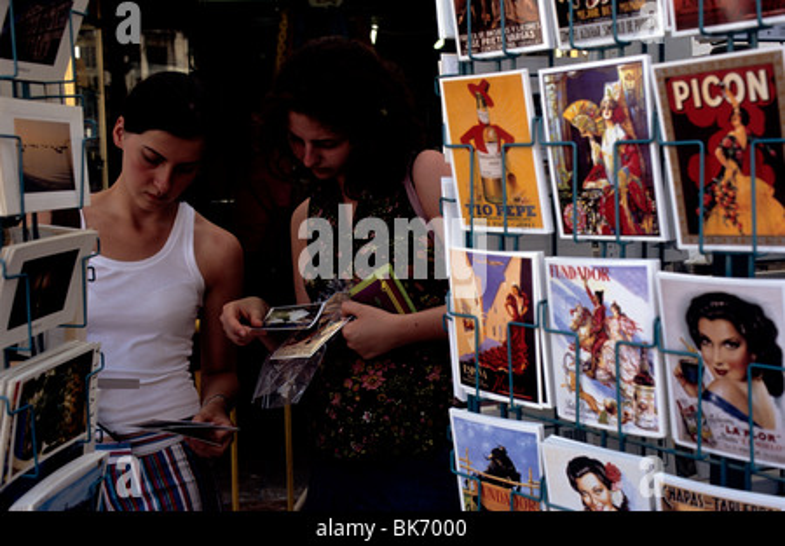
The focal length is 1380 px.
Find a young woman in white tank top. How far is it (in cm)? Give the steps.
Location: (159, 300)
Edge pixels: (159, 74), (163, 506)
Size in pixels = √((163 - 159)² + (506 - 74)²) = 432 px
Real size ≈ 79.6 cm
Depth = focal length · real size / size in pixels = 1380 · 79.6 / 432 = 254.3 cm
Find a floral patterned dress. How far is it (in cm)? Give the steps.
Location: (393, 377)
Edge pixels: (365, 199), (386, 457)
Size in pixels = √((386 - 365)² + (457 - 199)²) = 259 px
Real size ≈ 46.2 cm
Depth = focal length · real size / size in pixels = 1380 · 46.2 / 259 = 246.2 cm
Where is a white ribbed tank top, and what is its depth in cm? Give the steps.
Location: (147, 330)
Edge pixels: (131, 431), (182, 203)
Size in pixels = √((182 - 131)² + (431 - 203)²) = 234 px
Real size ≈ 43.0 cm
Depth = focal length · real size / size in pixels = 1380 · 43.0 / 234 = 253.6 cm
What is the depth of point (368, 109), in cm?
246.8
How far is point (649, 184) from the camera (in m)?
1.838
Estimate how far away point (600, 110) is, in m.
1.863
